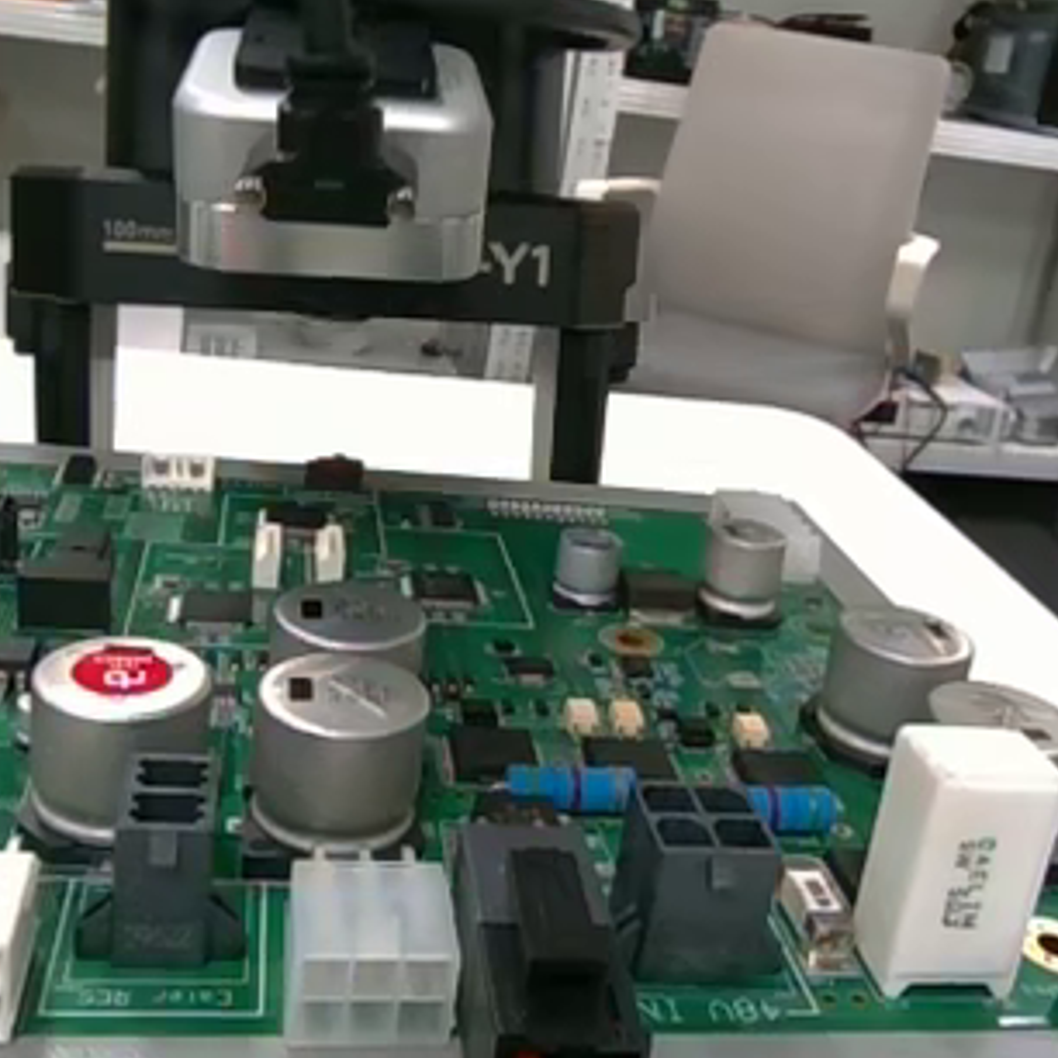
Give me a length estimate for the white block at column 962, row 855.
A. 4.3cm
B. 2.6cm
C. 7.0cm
B
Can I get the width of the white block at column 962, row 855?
1.6cm
